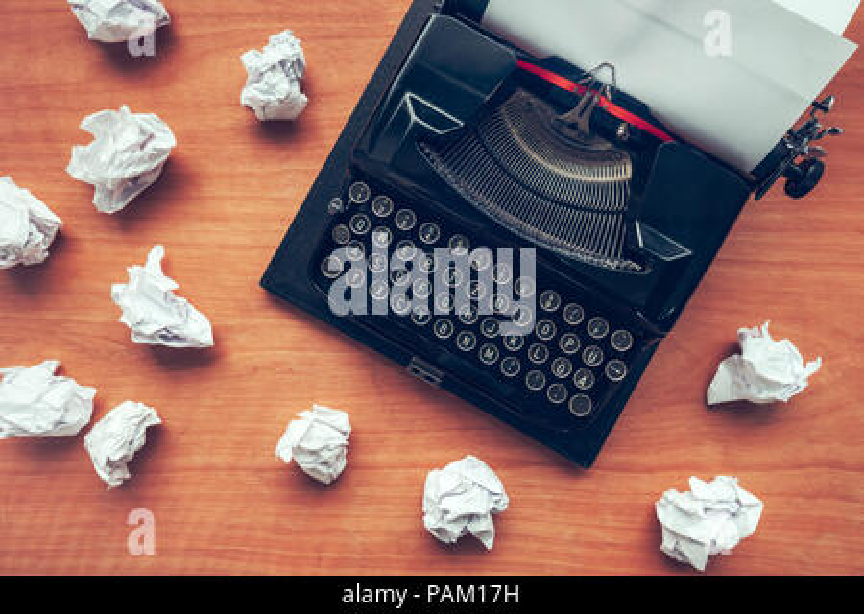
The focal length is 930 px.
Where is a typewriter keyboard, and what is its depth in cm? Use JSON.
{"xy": [521, 363], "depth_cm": 64.3}
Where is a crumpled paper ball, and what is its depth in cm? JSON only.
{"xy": [761, 371], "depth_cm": 64.6}
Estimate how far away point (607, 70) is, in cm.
57.1
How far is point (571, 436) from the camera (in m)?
0.657
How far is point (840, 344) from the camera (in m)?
0.673
